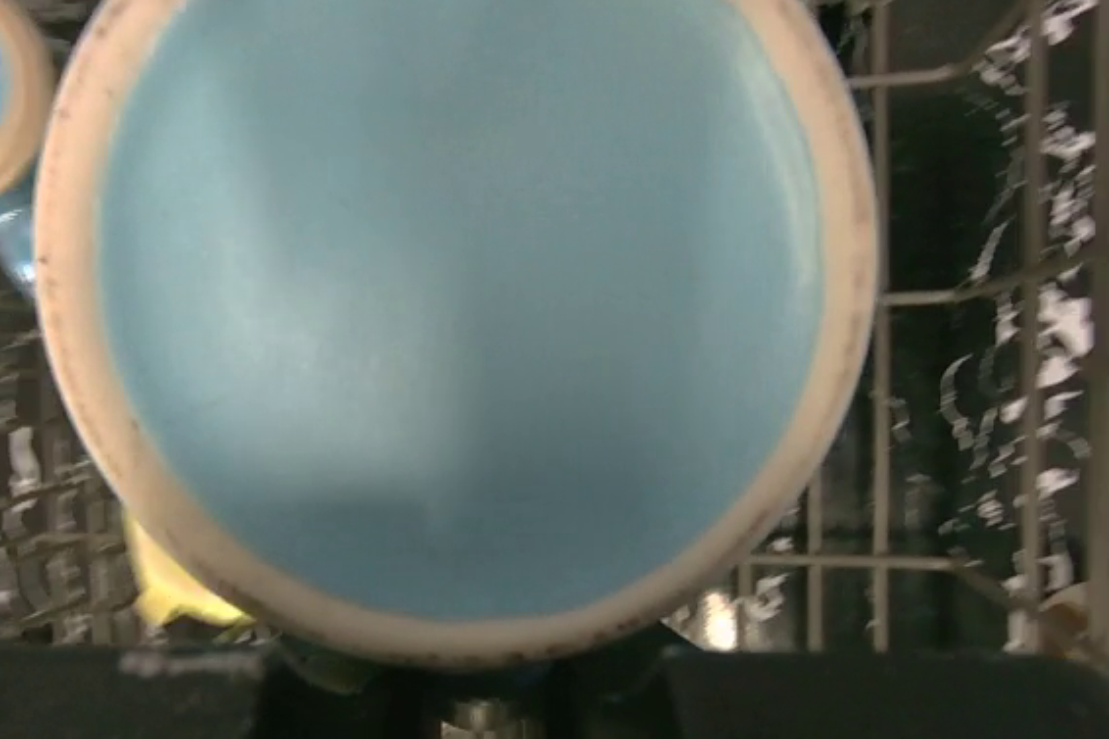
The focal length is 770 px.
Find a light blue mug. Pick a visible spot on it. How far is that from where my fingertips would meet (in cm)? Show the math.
Where the fingertips would meet: at (482, 516), depth: about 14.9 cm
Light blue mug: at (455, 269), depth: about 7.2 cm
Ahead = object depth - fingertip depth = 7.2 - 14.9 = -7.7 cm
Right of the fingertips: about -0.2 cm
Down from the fingertips: about -3.3 cm
Straight-line distance = sqrt(ahead^2 + right^2 + down^2) = sqrt((-7.7)^2 + (-0.2)^2 + (-3.3)^2) = 8.4 cm
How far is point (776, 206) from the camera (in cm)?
7.2
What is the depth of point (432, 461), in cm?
7.2
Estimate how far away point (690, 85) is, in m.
0.07
